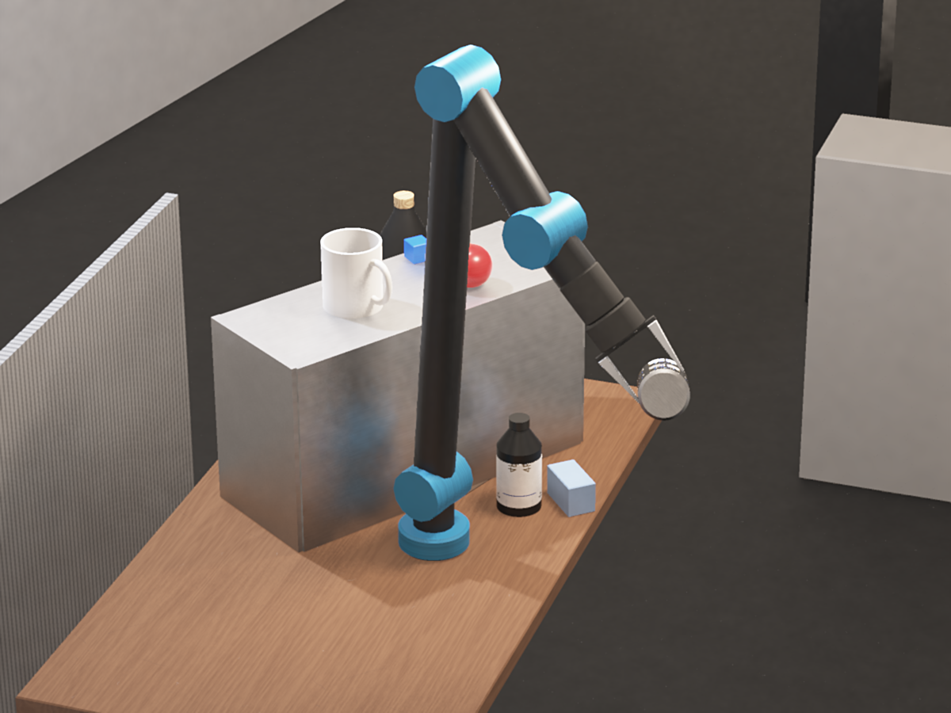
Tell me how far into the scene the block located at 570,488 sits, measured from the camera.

4.24 m.

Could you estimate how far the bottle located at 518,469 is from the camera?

4.23 m.

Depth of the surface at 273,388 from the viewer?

4.10 m.

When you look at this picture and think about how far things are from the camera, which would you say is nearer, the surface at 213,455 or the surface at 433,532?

The surface at 433,532.

